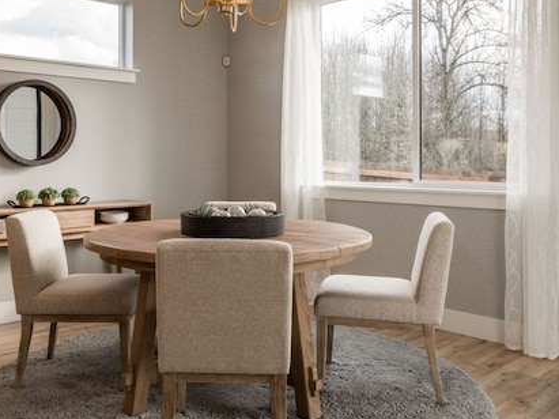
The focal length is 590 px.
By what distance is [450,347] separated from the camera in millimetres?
3432

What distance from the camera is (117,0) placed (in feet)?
14.2

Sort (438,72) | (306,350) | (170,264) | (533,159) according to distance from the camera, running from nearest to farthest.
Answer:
(170,264), (306,350), (533,159), (438,72)

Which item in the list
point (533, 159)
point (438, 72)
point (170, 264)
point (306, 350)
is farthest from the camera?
point (438, 72)

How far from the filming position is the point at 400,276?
13.0ft

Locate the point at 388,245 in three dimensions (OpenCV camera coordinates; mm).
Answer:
(733, 245, 4069)

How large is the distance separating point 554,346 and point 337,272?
5.32ft

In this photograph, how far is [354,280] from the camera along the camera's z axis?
2815 millimetres

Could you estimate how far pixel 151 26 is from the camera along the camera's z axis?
445cm

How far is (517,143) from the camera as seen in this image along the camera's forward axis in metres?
3.35

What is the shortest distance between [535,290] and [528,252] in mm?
204

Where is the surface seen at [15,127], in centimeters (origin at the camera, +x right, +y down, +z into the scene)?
(-174, -54, 375)

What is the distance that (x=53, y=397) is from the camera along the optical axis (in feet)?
8.15

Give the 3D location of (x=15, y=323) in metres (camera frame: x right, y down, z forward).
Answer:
(-1.75, 0.75, 3.78)

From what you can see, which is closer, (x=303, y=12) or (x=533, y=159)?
(x=533, y=159)

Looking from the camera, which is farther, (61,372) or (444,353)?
(444,353)

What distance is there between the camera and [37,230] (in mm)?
2662

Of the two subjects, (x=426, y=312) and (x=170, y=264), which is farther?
(x=426, y=312)

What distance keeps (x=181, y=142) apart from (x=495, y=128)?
234 cm

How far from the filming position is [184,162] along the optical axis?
4748 mm

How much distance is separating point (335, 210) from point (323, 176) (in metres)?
0.28

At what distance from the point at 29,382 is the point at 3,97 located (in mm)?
1899

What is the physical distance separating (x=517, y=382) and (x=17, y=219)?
244cm
